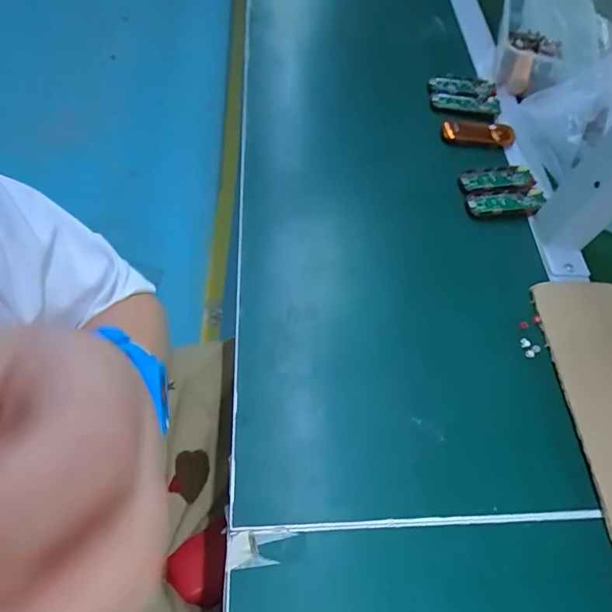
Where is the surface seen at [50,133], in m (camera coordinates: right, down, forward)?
(-0.569, -0.386, 0.972)

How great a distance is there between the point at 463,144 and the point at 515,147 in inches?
2.27

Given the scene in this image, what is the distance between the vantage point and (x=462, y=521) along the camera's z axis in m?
0.312

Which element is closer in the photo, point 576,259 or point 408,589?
point 408,589

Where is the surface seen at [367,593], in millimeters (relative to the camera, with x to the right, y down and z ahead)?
(41, 193, 292)

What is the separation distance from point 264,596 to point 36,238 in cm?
25.7

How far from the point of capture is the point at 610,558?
1.013 feet

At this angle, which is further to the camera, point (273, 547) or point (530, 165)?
point (530, 165)

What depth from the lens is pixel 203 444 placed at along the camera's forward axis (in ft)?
1.463

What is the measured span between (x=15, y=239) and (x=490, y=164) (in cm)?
44.6

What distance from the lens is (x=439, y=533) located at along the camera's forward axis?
0.309 meters

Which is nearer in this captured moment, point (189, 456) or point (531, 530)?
point (531, 530)

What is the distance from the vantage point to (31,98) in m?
0.675

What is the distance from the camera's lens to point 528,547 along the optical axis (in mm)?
309

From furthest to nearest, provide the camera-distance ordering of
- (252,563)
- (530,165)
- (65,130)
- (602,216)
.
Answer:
1. (65,130)
2. (530,165)
3. (602,216)
4. (252,563)

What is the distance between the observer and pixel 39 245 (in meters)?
0.232

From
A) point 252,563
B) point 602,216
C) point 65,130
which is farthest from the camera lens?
point 65,130

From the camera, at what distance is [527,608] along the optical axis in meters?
0.295

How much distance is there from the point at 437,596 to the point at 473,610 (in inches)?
0.98

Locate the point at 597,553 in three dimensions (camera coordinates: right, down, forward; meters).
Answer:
(0.208, 0.176, 0.310)

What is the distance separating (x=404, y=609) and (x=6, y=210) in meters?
0.339

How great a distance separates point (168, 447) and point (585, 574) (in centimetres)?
36.2

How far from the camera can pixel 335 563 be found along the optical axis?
0.295 m
